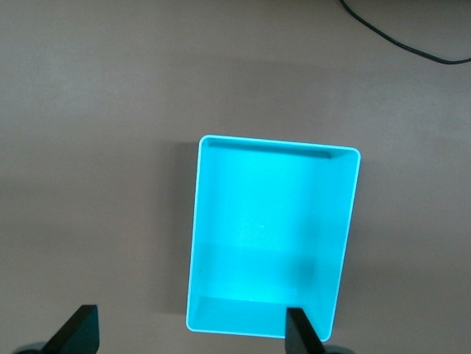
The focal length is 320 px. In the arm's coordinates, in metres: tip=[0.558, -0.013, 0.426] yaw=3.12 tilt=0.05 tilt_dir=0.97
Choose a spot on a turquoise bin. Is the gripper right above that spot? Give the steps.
Turquoise bin: pixel (275, 199)
Spot straight below the gripper: (213, 193)
Gap right in the image ≈ 0.114 m
Gap up in the image ≈ -0.014 m
Image right, in the arm's axes = (cos(yaw), sin(yaw)) = (cos(3.12), sin(3.12)) = (-1.000, 0.022)
Image up, in the arm's axes = (-sin(yaw), cos(yaw)) = (-0.022, -1.000)
Move = gap right × image right + gap up × image up = 0.114 × (-1.000, 0.022) + (-0.014) × (-0.022, -1.000) = (-0.114, 0.017) m
Target = tip + move = (0.558, -0.013) + (-0.114, 0.017) = (0.444, 0.004) m
Distance to move = √((-0.114)² + 0.017²) = 0.115 m
Lined up (within 0.02 m)? 0.115 ≥ 0.02, so no
